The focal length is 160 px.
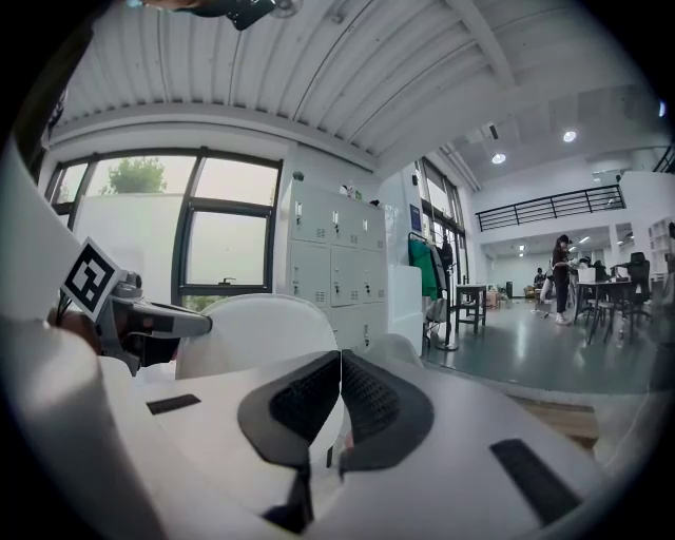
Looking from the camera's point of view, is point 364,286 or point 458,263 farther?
point 458,263

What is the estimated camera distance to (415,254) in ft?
6.600

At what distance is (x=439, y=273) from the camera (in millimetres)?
1976

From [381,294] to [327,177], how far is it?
141.1 centimetres

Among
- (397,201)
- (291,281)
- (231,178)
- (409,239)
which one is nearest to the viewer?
(291,281)

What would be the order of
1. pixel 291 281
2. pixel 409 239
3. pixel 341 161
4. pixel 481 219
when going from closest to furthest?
1. pixel 291 281
2. pixel 341 161
3. pixel 409 239
4. pixel 481 219

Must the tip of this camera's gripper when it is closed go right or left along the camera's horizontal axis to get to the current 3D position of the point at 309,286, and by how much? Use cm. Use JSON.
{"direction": "left", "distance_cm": 21.1}

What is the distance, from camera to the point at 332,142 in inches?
63.38

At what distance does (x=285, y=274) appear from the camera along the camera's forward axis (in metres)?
0.975

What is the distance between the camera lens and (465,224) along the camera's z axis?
4.580m

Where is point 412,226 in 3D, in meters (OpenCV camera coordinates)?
(1.153, -0.731, 2.420)

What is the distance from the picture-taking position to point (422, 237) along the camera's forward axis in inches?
87.82

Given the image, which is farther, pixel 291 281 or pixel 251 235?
pixel 251 235

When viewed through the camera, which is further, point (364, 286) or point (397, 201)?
point (397, 201)

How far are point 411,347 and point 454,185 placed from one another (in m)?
6.322

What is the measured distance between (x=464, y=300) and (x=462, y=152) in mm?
4487

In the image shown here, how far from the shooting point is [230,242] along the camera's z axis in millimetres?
1385

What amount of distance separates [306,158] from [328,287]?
1.475 metres

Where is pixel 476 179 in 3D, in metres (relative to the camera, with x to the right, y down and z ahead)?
(4.788, -3.265, 4.211)

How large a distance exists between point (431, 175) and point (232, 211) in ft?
15.965

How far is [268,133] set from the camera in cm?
131.8

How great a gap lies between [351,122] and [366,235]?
4.657ft

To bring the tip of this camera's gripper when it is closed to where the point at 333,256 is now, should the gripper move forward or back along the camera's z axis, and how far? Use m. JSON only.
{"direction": "forward", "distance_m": 1.053}

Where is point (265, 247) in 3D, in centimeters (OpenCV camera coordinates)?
(-80.0, -24.8, 155.5)

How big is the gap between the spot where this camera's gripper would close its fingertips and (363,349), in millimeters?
1313

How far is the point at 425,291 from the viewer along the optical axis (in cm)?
196.6

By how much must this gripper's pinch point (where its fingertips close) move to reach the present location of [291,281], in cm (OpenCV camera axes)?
(-31.5, 1.1, 88.3)
